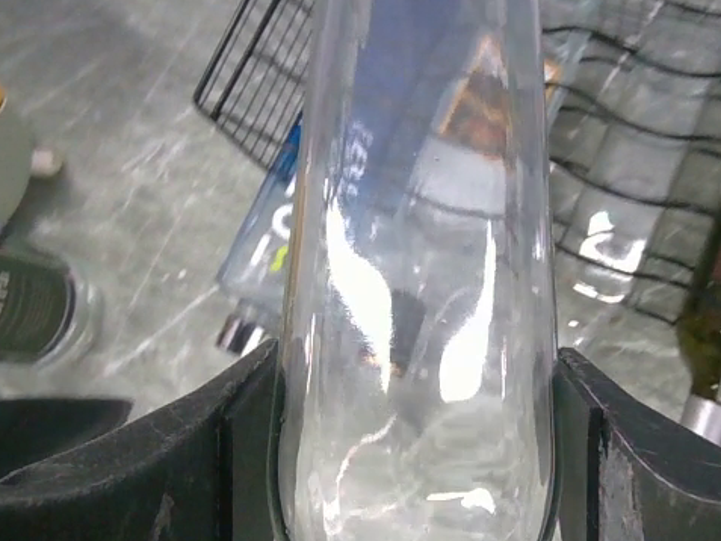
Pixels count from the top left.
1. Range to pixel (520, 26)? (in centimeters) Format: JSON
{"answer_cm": 14.5}
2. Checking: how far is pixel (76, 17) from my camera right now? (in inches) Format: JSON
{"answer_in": 23.6}
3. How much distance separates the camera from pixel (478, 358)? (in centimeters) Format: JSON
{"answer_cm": 12.3}
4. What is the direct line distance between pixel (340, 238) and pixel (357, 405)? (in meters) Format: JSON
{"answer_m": 0.032}
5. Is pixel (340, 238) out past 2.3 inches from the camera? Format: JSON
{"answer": true}
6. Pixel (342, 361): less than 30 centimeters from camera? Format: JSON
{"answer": true}
